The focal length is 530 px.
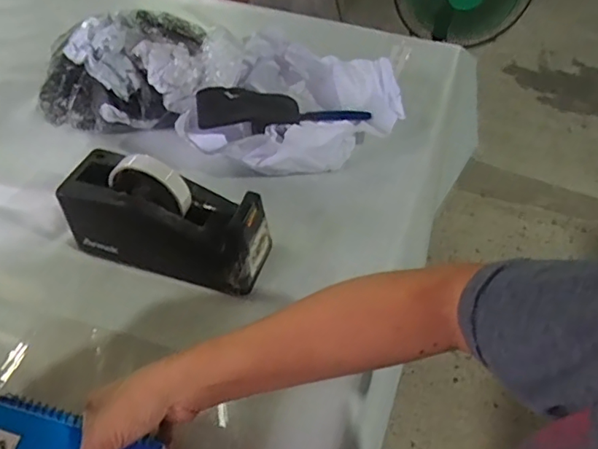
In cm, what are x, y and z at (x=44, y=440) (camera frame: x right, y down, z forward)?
(-18.0, 15.3, 37.1)

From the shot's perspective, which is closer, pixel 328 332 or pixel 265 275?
pixel 328 332

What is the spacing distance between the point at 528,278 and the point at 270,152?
0.355 metres

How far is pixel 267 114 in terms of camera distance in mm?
635

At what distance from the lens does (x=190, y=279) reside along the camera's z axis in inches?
21.42

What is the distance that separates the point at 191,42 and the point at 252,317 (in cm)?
36.2

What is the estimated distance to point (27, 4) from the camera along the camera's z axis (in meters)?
0.948

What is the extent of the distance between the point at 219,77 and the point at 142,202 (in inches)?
8.19

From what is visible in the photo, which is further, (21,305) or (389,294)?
(21,305)

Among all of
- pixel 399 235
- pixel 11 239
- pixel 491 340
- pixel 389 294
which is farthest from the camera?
pixel 399 235

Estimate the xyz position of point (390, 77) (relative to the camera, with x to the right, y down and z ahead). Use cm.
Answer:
(12.7, -20.4, 73.0)

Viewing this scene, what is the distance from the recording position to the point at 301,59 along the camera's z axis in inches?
28.62

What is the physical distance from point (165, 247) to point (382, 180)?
0.294 metres

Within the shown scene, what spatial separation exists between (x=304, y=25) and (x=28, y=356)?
2.354ft

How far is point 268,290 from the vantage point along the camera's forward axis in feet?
1.812

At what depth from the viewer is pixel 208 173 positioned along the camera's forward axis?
67.0cm

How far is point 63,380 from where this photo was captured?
474 millimetres

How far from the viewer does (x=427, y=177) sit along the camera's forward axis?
69.8 centimetres

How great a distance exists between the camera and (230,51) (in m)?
0.642

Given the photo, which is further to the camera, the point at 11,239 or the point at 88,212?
the point at 11,239

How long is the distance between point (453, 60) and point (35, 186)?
68.3 cm

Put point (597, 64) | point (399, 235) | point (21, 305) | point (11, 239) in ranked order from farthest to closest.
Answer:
point (597, 64), point (399, 235), point (11, 239), point (21, 305)

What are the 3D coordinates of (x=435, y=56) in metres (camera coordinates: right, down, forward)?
(0.234, -0.290, 0.905)
